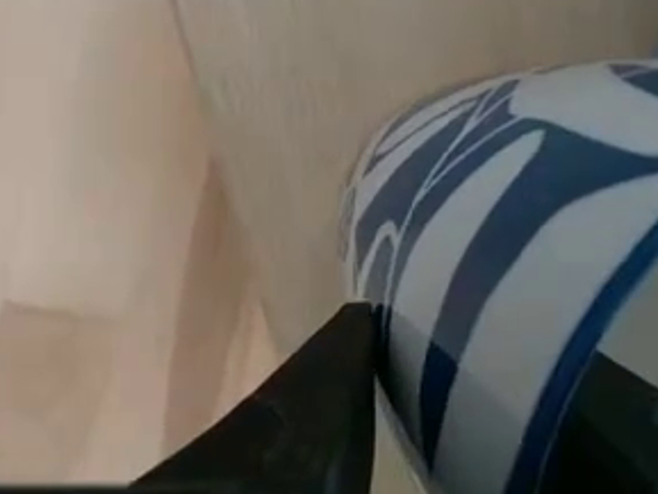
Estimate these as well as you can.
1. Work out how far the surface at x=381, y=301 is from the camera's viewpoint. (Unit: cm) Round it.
10 centimetres
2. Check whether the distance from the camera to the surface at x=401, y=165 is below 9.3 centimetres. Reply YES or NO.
NO
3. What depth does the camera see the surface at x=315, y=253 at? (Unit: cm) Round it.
17 centimetres
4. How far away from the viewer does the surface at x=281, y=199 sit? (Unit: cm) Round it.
17 centimetres
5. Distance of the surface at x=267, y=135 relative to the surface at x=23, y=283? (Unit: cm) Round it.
18 centimetres
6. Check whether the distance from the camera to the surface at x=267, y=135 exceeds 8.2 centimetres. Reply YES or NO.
YES
